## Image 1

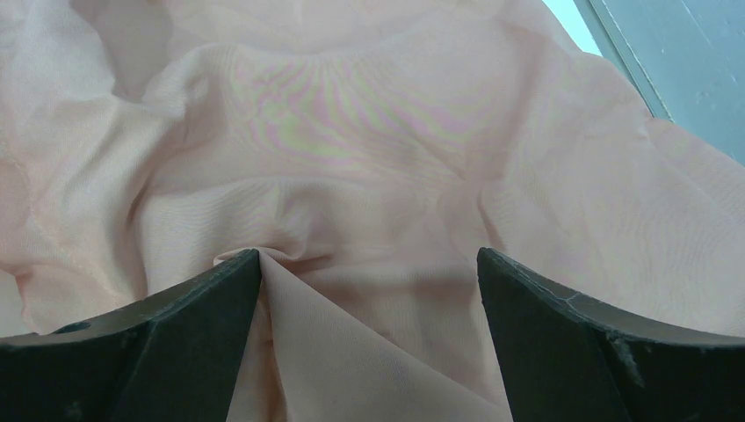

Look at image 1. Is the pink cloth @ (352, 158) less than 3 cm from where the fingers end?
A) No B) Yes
A
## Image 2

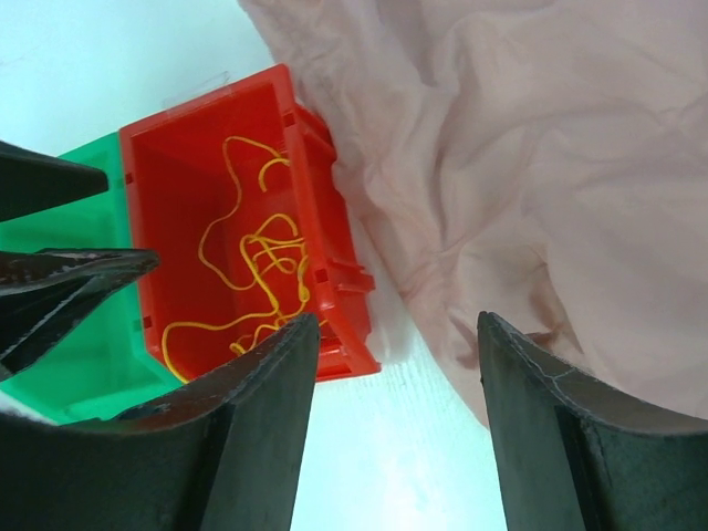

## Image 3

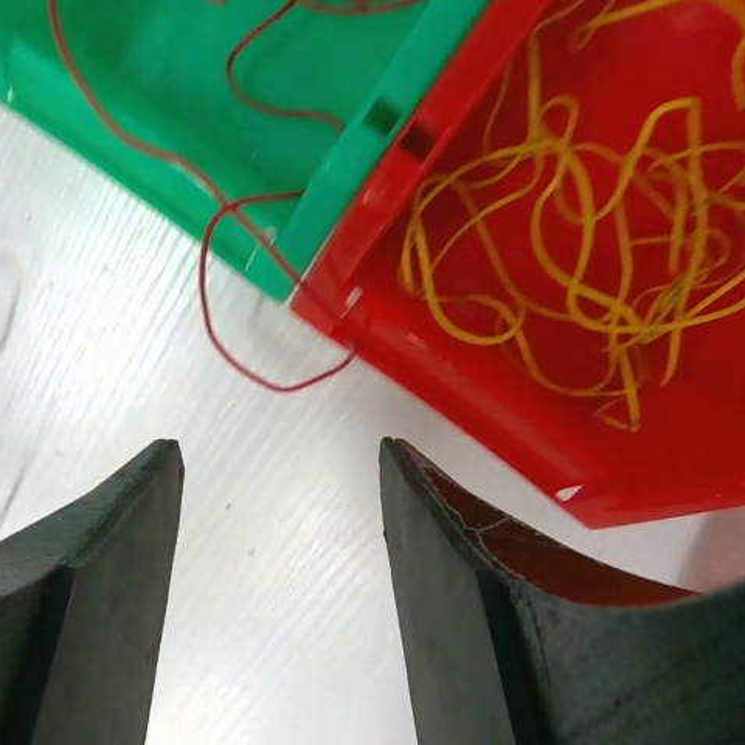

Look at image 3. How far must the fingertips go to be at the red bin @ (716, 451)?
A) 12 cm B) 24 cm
A
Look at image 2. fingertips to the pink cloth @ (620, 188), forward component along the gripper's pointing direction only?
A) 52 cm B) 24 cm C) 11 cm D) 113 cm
C
